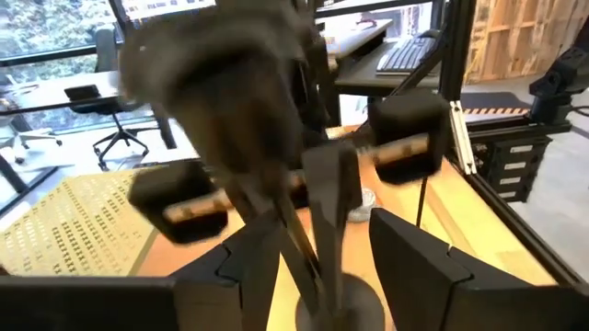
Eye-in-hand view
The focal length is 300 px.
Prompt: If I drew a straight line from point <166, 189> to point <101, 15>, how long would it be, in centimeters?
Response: 356.1 centimeters.

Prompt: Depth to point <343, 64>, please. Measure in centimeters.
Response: 102.5 centimeters.

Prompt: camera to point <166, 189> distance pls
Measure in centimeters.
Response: 17.4 centimeters.

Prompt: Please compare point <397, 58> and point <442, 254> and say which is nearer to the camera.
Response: Point <442, 254>.

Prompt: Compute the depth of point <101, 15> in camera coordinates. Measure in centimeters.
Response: 284.9 centimeters.

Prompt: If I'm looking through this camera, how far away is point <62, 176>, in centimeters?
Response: 260.3 centimeters.

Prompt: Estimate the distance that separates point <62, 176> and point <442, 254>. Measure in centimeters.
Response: 329.7 centimeters.

